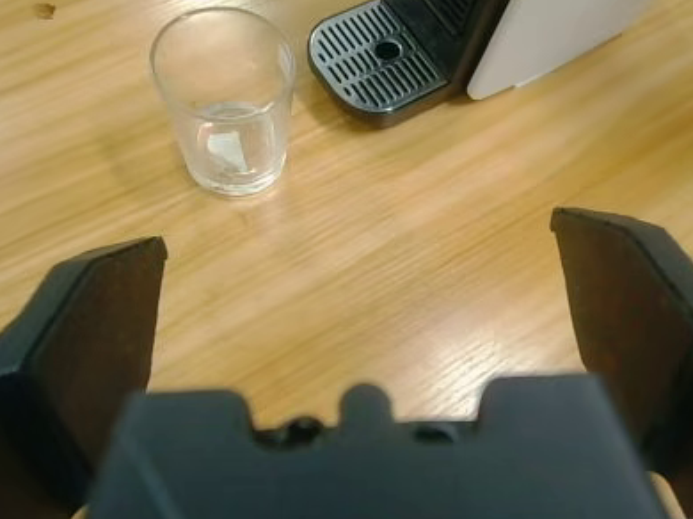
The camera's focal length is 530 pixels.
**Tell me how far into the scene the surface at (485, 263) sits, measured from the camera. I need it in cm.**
34.3 cm, roughly.

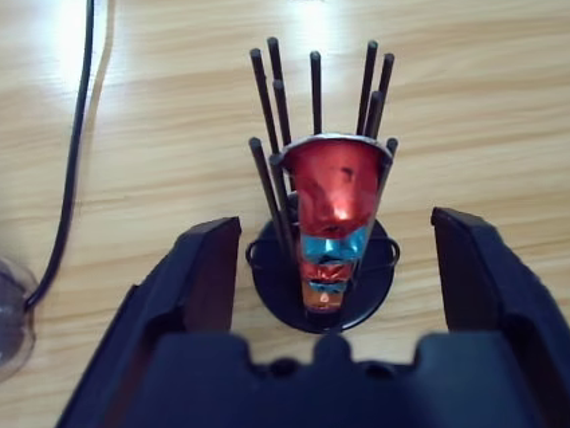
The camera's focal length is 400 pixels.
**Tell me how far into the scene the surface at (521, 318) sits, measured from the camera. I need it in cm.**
6.7 cm, roughly.

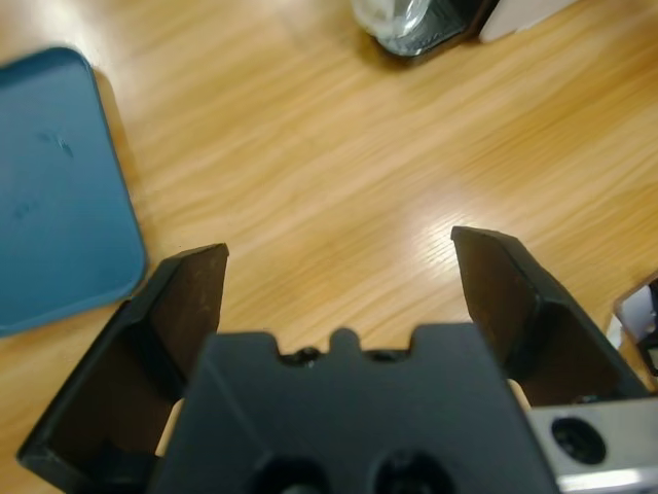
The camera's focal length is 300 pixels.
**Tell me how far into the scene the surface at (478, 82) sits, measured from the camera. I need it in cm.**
28.8 cm, roughly.

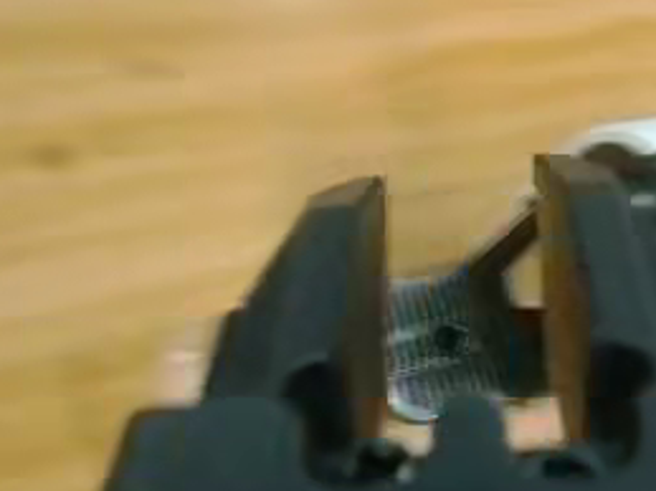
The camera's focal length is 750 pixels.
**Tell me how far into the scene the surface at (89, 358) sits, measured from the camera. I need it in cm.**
40.5 cm, roughly.

